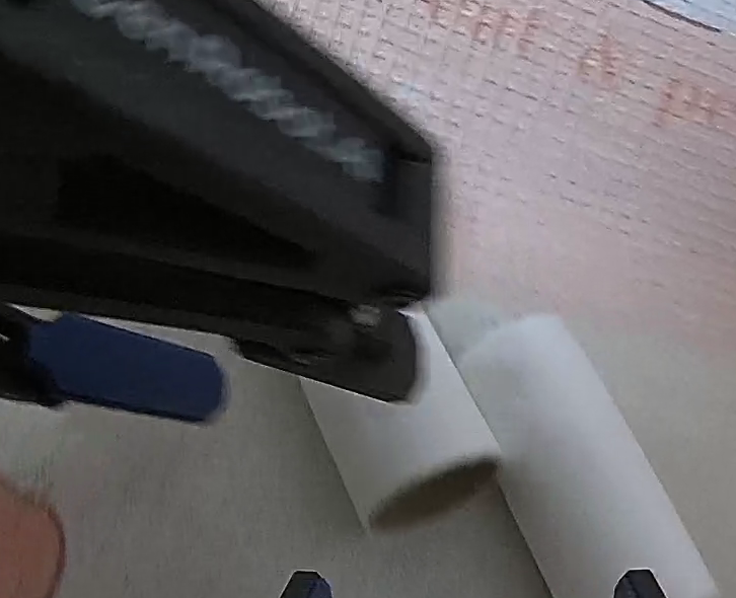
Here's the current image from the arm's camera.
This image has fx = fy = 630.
Could you check if the spot at pixel column 94, row 418 is closer to the camera than 10 cm? Return a boolean.
Answer: False
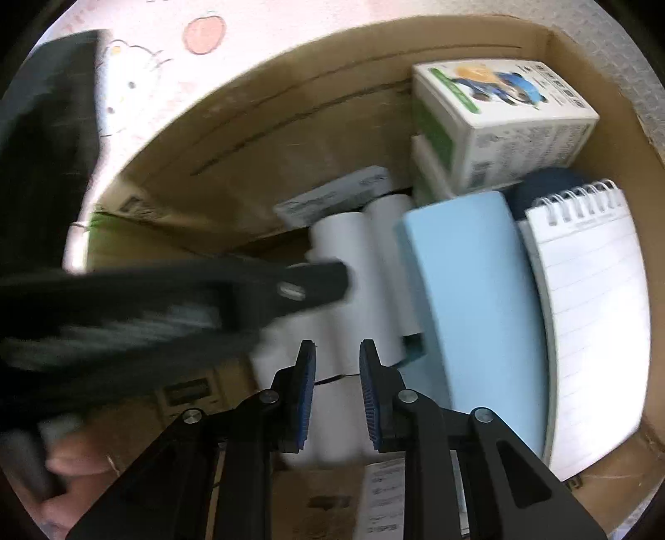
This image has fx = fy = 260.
Could you check if the spot at pixel column 463, row 346 is closer to the camera than 20 cm? Return a boolean.
Answer: True
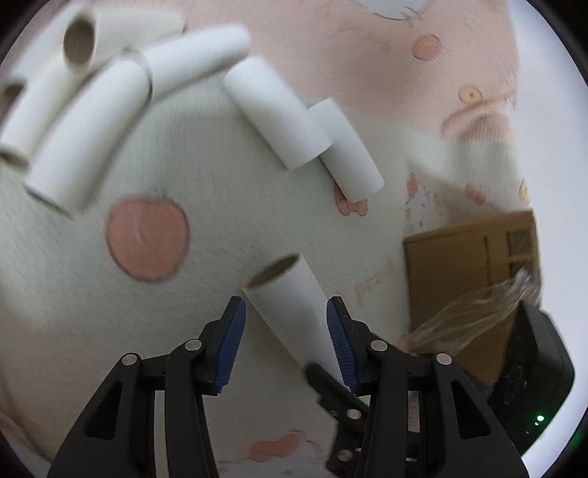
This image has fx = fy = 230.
Could you check if the spot at pixel column 301, row 68 is closer to the camera than 10 cm? Return a boolean.
Answer: False
